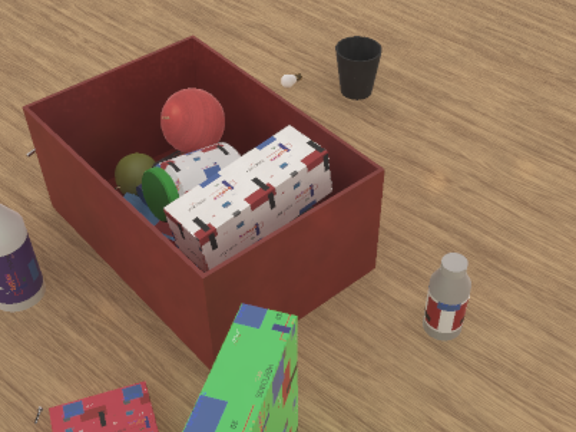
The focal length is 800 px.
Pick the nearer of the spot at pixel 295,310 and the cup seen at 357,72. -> The spot at pixel 295,310
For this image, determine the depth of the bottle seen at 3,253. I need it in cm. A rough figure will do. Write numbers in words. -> Ninety-four centimetres
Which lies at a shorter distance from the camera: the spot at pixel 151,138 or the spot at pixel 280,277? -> The spot at pixel 280,277
